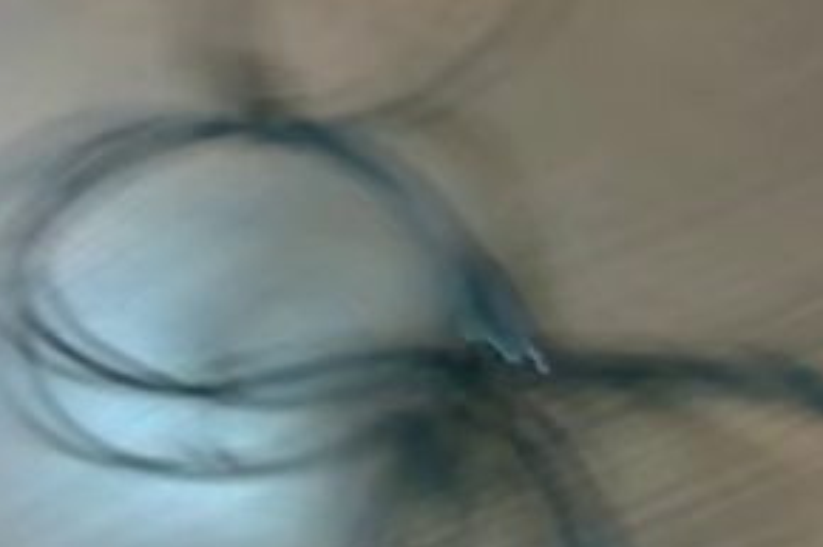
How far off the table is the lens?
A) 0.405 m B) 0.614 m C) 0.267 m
C
